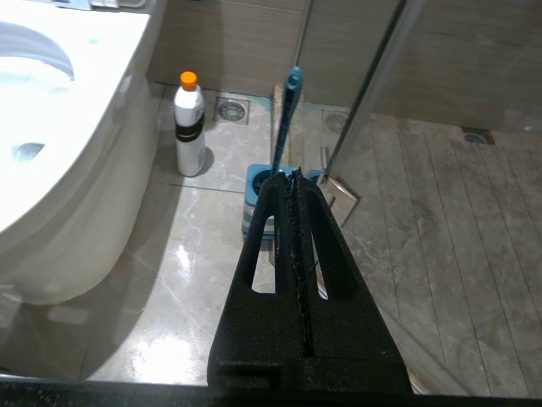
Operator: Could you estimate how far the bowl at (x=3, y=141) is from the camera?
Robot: 572 mm
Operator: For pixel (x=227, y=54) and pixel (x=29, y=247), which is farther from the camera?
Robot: Pixel (x=227, y=54)
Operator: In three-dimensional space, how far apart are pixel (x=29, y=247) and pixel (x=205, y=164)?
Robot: 498 mm
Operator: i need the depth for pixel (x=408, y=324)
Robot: 678 mm
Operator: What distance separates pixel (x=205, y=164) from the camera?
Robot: 861 mm
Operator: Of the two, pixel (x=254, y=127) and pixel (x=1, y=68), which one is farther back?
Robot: Pixel (x=254, y=127)
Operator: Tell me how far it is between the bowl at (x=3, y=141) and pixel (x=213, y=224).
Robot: 407 mm
